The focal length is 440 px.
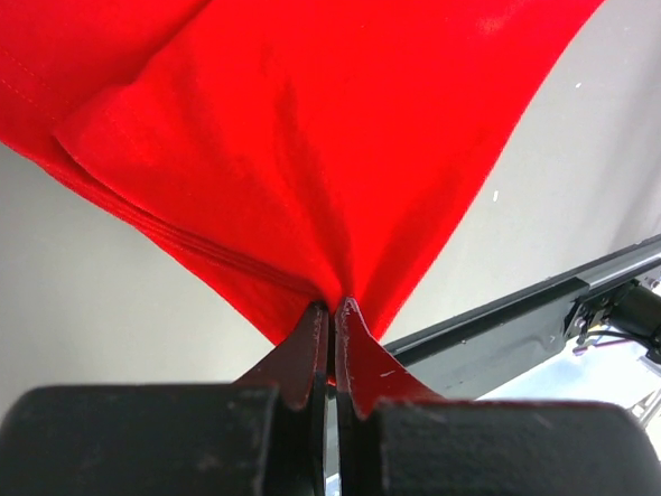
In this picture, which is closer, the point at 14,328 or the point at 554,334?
the point at 14,328

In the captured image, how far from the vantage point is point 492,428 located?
3.2 cm

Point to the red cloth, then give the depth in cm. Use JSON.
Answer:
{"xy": [303, 130], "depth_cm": 18.7}

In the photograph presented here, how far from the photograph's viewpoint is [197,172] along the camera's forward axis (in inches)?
6.67

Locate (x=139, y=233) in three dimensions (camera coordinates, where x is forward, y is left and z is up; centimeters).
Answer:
(19.2, 8.4, 0.6)

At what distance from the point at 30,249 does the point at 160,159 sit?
66mm

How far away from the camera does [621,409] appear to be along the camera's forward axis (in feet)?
0.109

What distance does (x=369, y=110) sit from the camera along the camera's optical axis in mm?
205

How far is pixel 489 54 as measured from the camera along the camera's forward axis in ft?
0.758

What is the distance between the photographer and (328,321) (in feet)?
0.398

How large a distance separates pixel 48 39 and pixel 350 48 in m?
0.113

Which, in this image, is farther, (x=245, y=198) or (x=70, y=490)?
(x=245, y=198)

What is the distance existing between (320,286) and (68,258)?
112mm

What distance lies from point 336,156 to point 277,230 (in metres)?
0.050

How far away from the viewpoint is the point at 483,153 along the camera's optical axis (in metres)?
0.250

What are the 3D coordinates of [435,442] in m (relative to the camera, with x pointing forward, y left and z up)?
(0.031, -0.008, -0.014)

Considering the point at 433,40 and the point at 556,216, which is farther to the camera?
the point at 556,216

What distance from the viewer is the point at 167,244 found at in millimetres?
167
